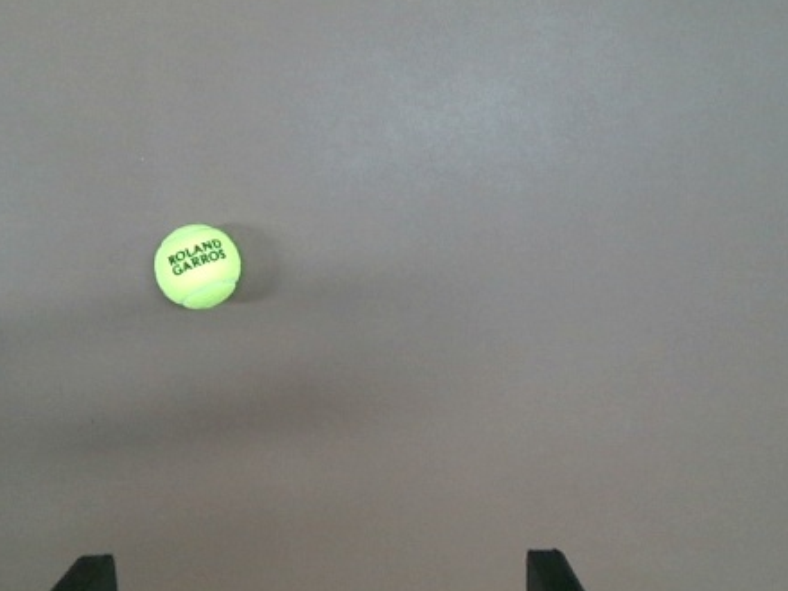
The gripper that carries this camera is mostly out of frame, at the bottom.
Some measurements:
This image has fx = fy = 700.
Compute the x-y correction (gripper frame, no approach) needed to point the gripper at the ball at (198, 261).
left by 11.7 cm; up by 5.4 cm

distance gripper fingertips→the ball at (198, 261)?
40.3 cm

